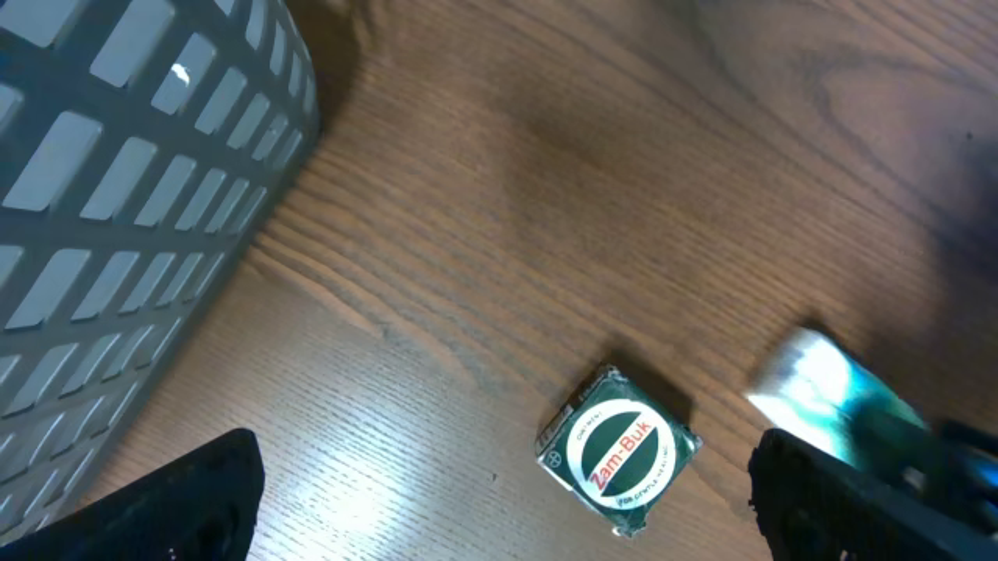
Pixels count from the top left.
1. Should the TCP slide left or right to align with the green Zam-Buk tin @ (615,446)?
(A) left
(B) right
B
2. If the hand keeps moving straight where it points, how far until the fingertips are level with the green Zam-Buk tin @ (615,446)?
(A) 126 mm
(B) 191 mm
A
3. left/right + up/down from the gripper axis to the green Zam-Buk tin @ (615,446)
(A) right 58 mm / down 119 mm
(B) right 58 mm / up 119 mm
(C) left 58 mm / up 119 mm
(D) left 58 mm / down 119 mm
A
